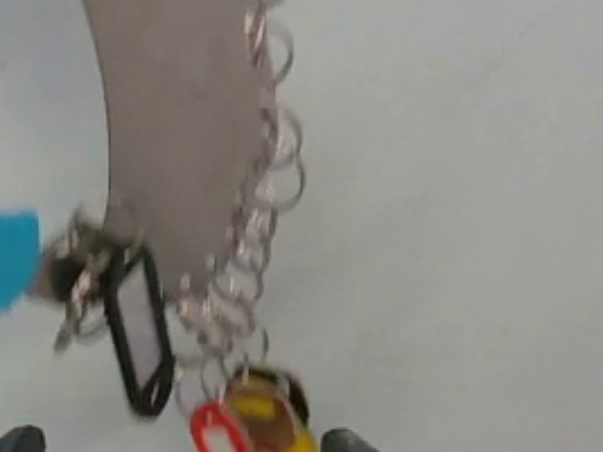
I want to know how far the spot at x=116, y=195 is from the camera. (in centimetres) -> 20.3 cm from the camera.
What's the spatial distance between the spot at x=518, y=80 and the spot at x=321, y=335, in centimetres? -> About 16.2 cm.
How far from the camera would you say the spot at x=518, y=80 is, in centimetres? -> 41.5 cm, roughly.
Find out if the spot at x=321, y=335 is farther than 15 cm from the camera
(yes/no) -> Yes
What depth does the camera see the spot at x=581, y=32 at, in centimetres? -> Roughly 43.8 cm from the viewpoint.
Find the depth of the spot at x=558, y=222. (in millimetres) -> 373 mm.
